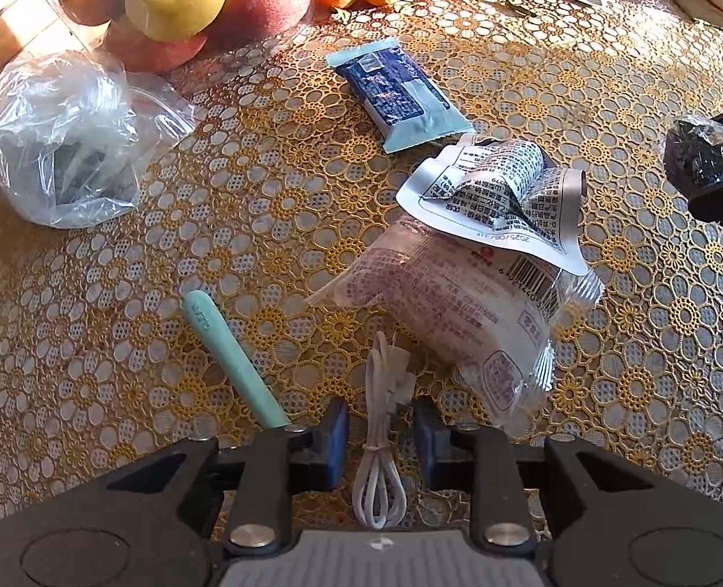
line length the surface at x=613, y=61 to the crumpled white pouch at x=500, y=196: 21.7 cm.
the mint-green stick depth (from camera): 17.7 cm.
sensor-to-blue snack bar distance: 22.3 cm.
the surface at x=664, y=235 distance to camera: 18.5 cm.
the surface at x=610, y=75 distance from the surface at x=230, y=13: 26.7 cm.
